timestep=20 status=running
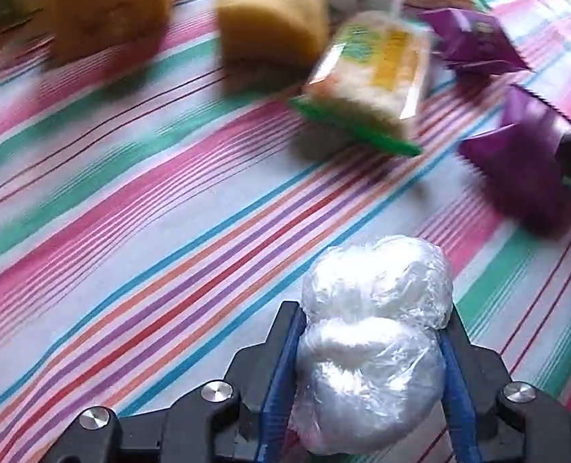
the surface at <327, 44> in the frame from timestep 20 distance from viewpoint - 7.5 inches.
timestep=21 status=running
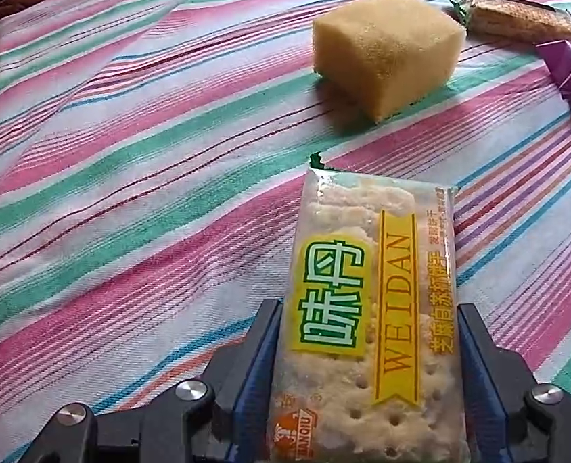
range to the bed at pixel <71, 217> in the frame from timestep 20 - 5.8 inches.
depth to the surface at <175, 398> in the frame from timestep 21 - 3.1 inches.
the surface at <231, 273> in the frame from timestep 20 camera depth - 5.6 inches.
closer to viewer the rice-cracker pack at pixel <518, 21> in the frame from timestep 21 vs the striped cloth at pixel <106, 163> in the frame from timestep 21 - The striped cloth.
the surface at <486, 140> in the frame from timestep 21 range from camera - 6.8 inches.
